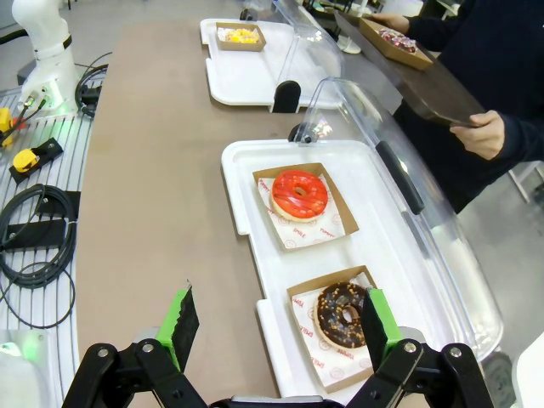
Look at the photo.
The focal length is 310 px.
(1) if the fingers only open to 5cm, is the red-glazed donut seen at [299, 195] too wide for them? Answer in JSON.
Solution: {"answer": true}
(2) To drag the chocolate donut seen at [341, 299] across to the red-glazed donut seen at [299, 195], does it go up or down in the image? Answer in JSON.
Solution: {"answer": "up"}
